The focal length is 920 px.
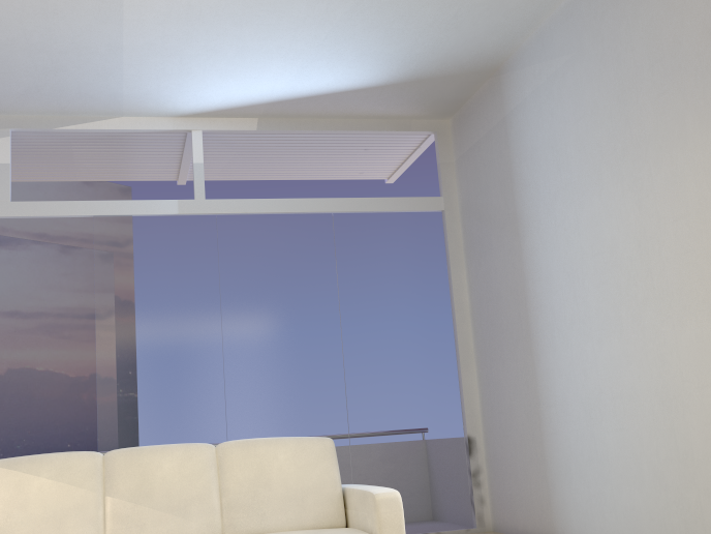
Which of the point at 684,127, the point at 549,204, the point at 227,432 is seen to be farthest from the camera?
the point at 227,432

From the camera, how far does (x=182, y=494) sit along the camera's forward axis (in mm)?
4636

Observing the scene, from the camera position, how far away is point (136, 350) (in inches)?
285

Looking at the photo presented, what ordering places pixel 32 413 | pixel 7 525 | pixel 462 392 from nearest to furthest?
pixel 7 525 → pixel 462 392 → pixel 32 413

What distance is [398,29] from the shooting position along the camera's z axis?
6368 mm

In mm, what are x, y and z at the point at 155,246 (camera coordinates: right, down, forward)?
(-1633, -165, 7450)

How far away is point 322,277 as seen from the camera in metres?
7.74

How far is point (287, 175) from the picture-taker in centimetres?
930

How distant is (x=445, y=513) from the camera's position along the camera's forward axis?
759 cm

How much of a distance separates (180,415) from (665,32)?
14.8 feet

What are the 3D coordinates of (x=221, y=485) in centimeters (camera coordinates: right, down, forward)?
(-69, 113, 473)

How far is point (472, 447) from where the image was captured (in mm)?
7727

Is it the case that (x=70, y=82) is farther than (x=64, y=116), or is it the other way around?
(x=64, y=116)

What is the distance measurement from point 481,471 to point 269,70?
12.1 feet

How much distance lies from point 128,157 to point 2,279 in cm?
529

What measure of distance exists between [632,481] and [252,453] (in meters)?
2.31

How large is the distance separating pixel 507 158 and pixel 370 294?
5.45 feet

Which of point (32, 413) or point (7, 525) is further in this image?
point (32, 413)

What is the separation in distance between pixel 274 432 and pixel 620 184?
11.3 feet

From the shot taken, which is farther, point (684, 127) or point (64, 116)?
point (64, 116)

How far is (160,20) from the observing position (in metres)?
5.94

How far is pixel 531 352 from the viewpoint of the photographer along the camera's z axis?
6794 mm

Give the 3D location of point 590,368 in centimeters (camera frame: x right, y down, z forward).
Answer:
(152, 66, 596)
